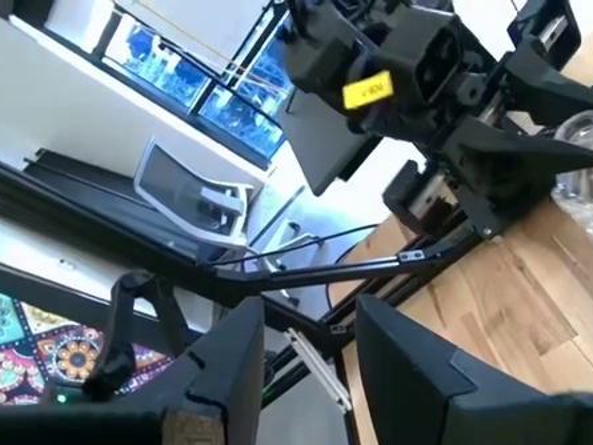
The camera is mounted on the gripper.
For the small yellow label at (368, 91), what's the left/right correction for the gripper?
2.5 in right
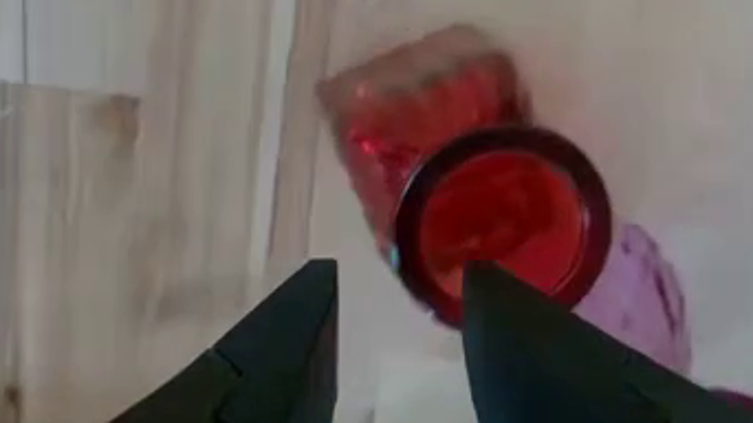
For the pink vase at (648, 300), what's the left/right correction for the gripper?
3.6 in right
